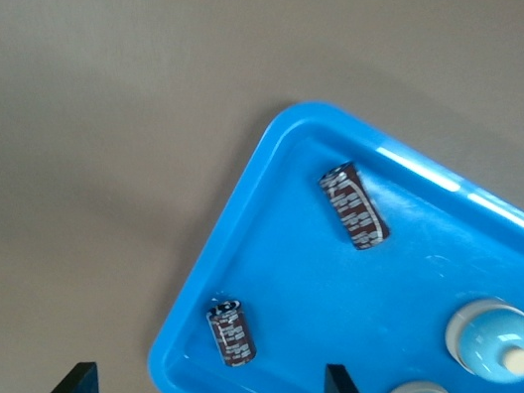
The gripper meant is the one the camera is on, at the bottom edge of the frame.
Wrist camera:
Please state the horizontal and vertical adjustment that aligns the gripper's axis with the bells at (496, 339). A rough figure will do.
8 in to the right / 1 in down
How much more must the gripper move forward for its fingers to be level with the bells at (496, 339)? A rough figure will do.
5 in
